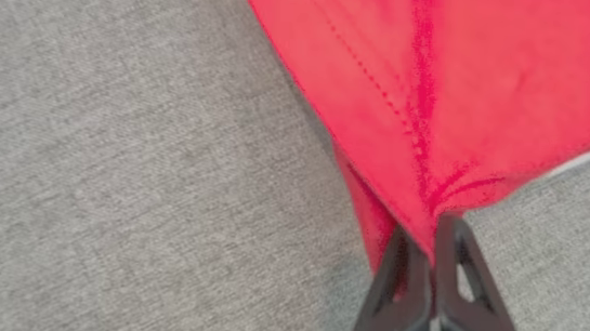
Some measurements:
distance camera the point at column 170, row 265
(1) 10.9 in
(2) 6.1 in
(2) 6.1 in
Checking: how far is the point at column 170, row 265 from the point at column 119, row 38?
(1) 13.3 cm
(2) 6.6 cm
(2) 6.6 cm
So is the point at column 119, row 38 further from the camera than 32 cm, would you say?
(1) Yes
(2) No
(2) No
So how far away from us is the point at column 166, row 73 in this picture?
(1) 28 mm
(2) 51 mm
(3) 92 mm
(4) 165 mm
(4) 165 mm
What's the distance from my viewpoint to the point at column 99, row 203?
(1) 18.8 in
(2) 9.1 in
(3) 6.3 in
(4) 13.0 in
(3) 6.3 in
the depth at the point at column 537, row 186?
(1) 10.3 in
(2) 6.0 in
(2) 6.0 in
